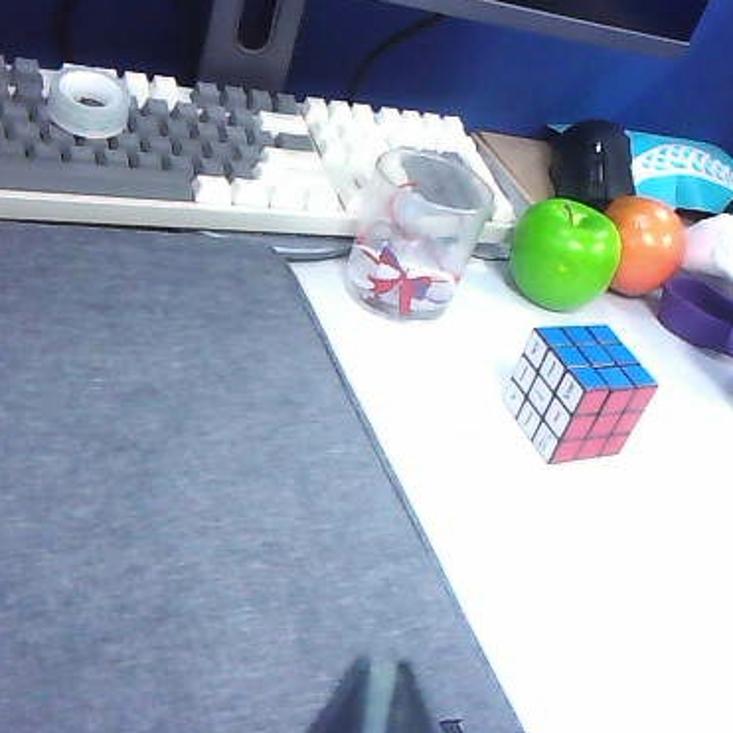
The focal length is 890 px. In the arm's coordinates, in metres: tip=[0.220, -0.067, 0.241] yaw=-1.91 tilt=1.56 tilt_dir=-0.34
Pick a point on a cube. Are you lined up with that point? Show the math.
Cube: pixel (577, 390)
Where the gripper would land, going straight down: below the picture
Error right in the picture ≈ 0.117 m
Error up in the picture ≈ 0.340 m
Picture right, in the arm's axes = (cos(yaw), sin(yaw)) = (cos(-1.91), sin(-1.91)) = (-0.333, -0.943)
Picture up, in the arm's axes = (-sin(yaw), cos(yaw)) = (0.943, -0.333)
Move = error right × picture right + error up × picture up = 0.117 × (-0.333, -0.943) + 0.340 × (0.943, -0.333) = (0.282, -0.224) m
Target = tip + move = (0.220, -0.067) + (0.282, -0.224) = (0.502, -0.291) m
Distance to move = √(0.282² + (-0.224)²) = 0.360 m
Lined up (within 0.02 m)? 0.360 ≥ 0.02, so no
